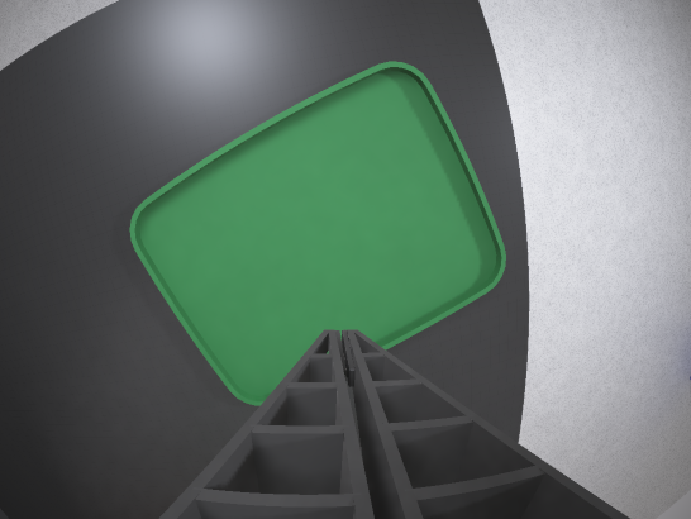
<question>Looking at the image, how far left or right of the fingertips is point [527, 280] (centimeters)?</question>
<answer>22.1 centimeters to the right</answer>
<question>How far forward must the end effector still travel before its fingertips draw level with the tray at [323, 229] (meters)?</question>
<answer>0.200 meters</answer>
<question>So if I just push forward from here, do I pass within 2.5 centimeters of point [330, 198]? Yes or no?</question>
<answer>no</answer>
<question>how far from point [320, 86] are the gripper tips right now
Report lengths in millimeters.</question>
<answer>246 millimeters</answer>
